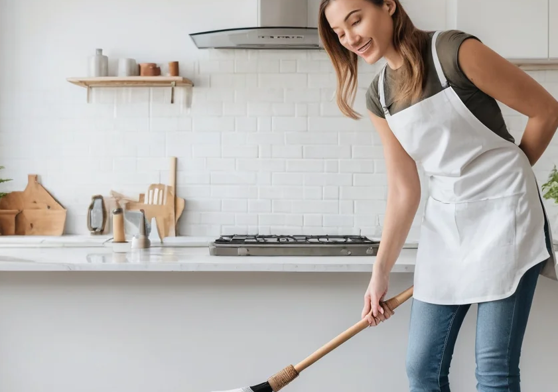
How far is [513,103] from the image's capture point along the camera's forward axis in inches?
59.7

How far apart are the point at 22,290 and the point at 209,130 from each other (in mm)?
1602

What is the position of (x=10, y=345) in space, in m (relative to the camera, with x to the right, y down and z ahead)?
(-0.99, 0.55, 2.21)

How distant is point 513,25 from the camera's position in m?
3.17

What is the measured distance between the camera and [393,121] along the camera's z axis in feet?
5.37

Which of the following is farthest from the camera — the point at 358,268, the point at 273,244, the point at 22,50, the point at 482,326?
the point at 22,50

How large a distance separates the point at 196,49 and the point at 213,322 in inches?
73.2

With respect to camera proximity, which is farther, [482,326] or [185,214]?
[185,214]

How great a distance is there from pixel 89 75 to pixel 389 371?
226cm

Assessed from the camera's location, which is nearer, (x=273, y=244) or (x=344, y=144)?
(x=273, y=244)

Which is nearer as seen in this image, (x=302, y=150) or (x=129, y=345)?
(x=129, y=345)

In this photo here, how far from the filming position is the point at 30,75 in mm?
3513

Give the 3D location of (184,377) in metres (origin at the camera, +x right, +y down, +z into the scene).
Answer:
(-0.35, 0.67, 2.22)

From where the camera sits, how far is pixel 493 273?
1.50m

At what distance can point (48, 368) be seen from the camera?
221 centimetres

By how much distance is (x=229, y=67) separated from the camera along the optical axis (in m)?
3.52

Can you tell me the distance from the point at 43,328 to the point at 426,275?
4.63 feet

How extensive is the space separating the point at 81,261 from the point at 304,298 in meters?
0.80

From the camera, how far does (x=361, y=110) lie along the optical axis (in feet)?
11.6

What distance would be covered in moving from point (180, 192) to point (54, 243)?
0.81 m

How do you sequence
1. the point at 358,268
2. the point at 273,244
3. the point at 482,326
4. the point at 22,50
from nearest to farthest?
the point at 482,326
the point at 358,268
the point at 273,244
the point at 22,50

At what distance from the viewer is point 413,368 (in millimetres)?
1633

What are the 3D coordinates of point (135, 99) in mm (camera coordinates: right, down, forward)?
(-843, -563, 3528)
